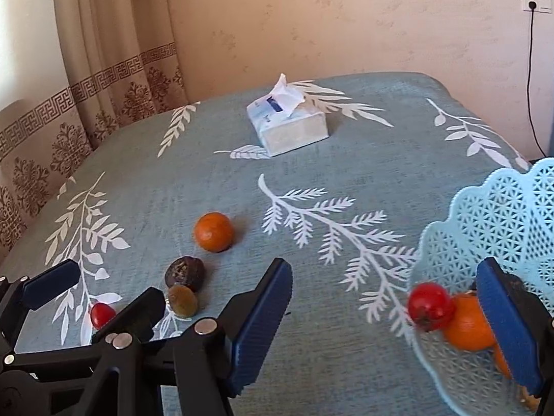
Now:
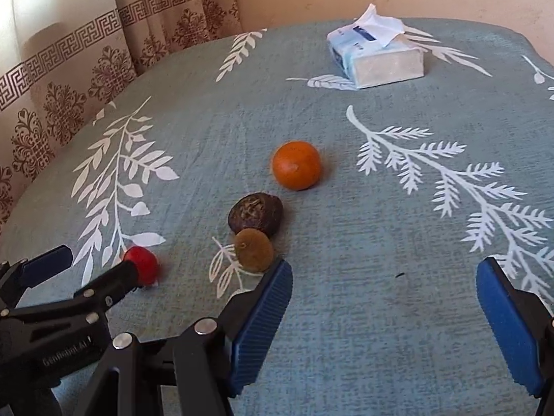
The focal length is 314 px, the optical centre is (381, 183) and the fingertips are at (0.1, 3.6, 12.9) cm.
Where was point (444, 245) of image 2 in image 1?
[324, 288]
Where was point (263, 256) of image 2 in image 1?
[189, 305]
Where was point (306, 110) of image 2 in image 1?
[226, 181]
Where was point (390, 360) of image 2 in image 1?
[278, 379]
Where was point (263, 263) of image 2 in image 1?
[189, 310]
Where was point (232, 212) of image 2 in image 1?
[167, 273]
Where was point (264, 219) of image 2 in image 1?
[189, 277]
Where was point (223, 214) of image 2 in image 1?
[162, 275]
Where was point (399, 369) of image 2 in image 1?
[285, 385]
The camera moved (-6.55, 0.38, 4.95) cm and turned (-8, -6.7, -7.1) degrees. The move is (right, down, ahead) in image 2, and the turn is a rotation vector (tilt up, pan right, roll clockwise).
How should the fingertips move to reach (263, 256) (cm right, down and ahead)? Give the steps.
Same point in image 1: (189, 305)
Lens distortion: too large to triangulate
Estimated depth ≈ 18.2 cm
Right of the camera ≈ -7.3 cm
Down from the camera ≈ 4.5 cm
From the fingertips = (right, down, depth) - fingertips = (-7.3, 4.5, 18.2) - (0.1, 3.6, 12.9) = (-7.4, 0.9, 5.3) cm
Is that point where the fingertips would close? no
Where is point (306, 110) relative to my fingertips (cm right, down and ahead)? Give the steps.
Same point in image 1: (226, 181)
Lens distortion: too large to triangulate
Estimated depth ≈ 33.0 cm
Right of the camera ≈ -8.1 cm
Down from the camera ≈ -7.9 cm
From the fingertips = (right, down, depth) - fingertips = (-8.1, -7.9, 33.0) - (0.1, 3.6, 12.9) = (-8.2, -11.5, 20.1) cm
Is that point where the fingertips would close? no
